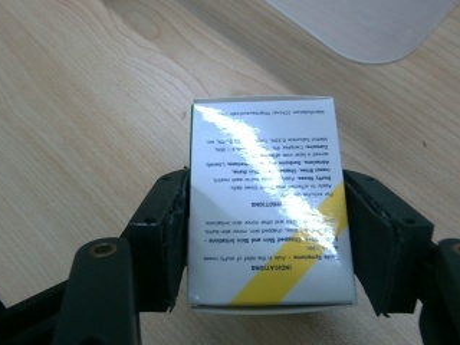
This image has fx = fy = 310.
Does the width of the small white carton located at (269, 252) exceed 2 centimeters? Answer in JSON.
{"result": true}
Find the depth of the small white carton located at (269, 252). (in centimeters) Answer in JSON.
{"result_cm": 8.2}
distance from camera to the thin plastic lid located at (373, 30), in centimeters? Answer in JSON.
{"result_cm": 15.6}
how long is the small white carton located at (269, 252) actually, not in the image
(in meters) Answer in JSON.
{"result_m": 0.059}
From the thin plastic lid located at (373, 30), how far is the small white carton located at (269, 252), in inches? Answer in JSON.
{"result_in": 5.2}
